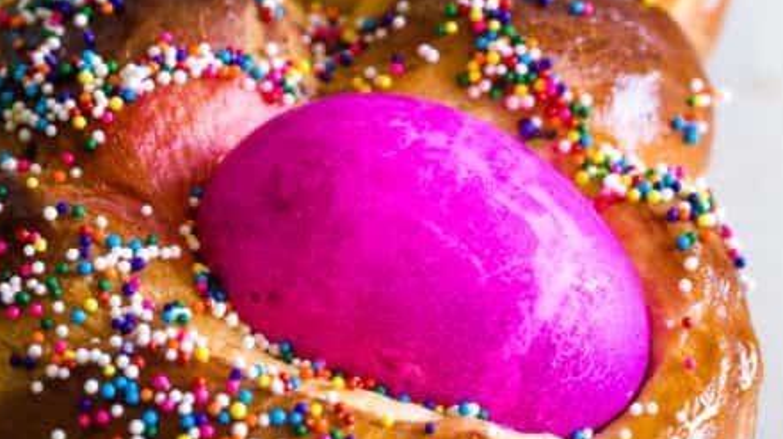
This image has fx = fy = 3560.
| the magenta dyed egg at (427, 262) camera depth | 41.1 centimeters |
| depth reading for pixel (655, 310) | 42.8 centimeters |
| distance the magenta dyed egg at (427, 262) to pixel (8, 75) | 6.2 centimeters |
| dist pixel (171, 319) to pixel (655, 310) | 6.0 centimeters |
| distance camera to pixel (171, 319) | 41.2 centimeters |
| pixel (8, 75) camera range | 44.0 centimeters |
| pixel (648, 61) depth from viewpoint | 45.2 centimeters |
